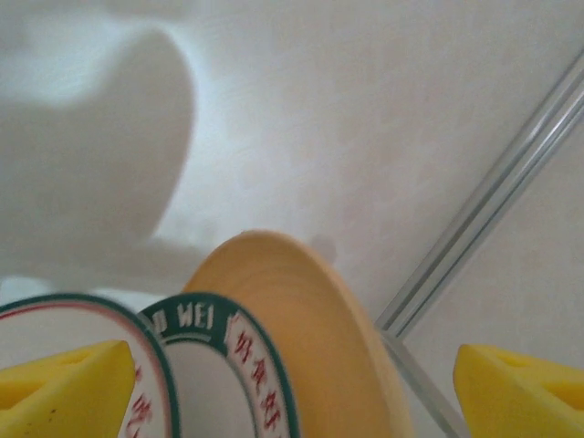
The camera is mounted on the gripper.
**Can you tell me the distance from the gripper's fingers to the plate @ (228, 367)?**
65 mm

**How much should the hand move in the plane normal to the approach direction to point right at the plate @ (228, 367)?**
left 27 mm / down 44 mm

